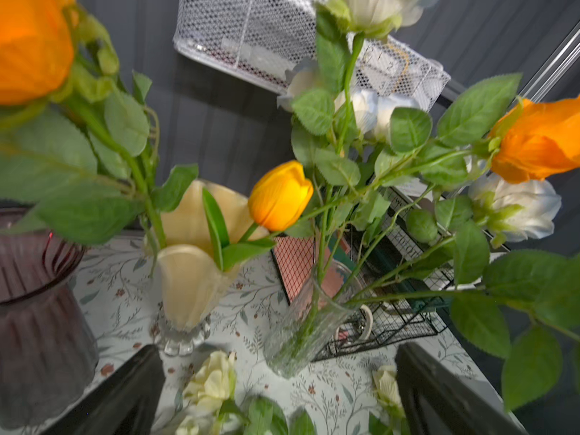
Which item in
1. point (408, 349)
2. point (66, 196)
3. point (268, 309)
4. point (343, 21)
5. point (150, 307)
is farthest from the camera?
point (268, 309)

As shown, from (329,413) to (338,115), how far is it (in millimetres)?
412

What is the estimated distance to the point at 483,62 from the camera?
1.700 ft

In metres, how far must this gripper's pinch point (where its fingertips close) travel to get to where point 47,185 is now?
0.129

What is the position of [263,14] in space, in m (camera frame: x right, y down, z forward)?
(-0.035, -0.240, 0.306)

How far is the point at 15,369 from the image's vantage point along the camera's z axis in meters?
0.201

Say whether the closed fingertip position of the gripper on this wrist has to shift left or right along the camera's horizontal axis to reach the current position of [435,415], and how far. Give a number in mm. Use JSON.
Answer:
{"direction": "right", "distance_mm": 50}

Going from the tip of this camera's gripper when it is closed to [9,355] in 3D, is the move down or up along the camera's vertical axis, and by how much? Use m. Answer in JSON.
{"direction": "down", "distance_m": 0.058}

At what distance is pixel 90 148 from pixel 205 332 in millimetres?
348

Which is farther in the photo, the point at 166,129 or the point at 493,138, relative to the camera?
the point at 166,129

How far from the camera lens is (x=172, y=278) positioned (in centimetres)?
25.6

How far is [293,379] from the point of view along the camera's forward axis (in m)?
0.406

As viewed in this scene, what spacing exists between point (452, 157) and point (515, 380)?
158mm

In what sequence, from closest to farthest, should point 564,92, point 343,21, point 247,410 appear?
point 343,21 < point 247,410 < point 564,92

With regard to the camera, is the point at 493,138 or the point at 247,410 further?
the point at 247,410

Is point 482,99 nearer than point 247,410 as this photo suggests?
Yes

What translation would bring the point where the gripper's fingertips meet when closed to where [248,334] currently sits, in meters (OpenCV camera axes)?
(-0.069, 0.144, 0.335)

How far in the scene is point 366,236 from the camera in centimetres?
34.1

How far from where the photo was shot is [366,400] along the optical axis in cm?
43.1

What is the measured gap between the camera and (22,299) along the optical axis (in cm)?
15.6

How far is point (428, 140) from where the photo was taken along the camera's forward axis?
222 millimetres

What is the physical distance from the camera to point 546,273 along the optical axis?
0.189m

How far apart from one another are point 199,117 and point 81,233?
0.334 meters

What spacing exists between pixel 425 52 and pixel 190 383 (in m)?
0.637

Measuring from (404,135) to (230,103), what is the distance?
0.313 m

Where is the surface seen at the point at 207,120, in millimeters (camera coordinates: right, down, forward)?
(-148, -160, 425)

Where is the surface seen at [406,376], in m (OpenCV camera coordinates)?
(0.042, 0.054, 0.091)
